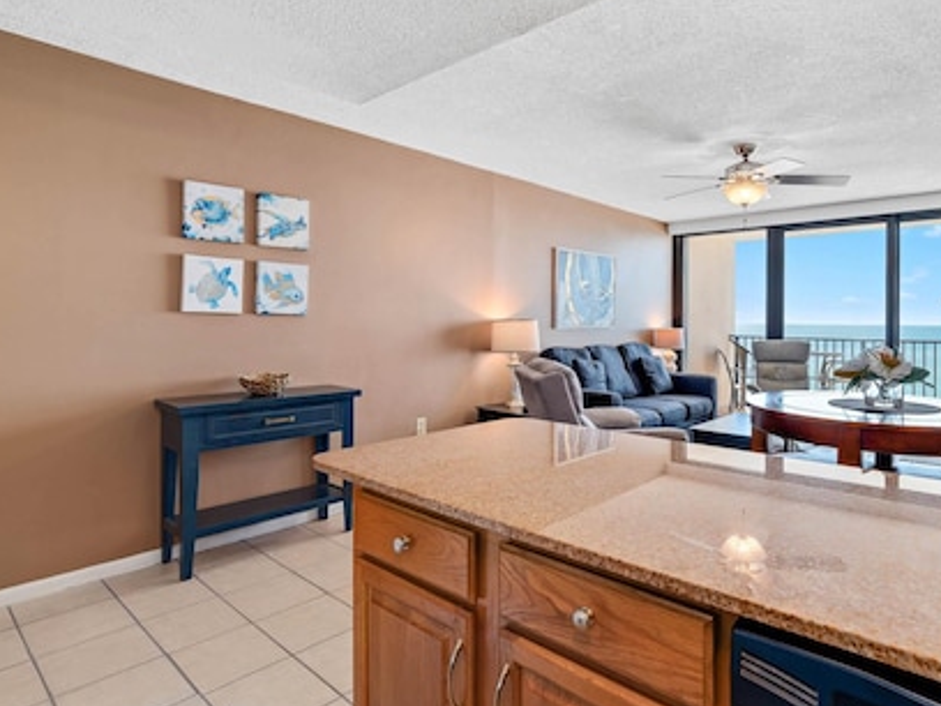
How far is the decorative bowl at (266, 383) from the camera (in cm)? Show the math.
Opposite edges: (238, 383), (289, 381)
True size: about 26.3 cm
Size in the image = sqrt((289 - 238)^2 + (383 - 381)^2) = 51 px
Focal length: about 590 px
Distance = focal length * true size / size in the image = 590 * 26.3 / 51 = 304.3 cm
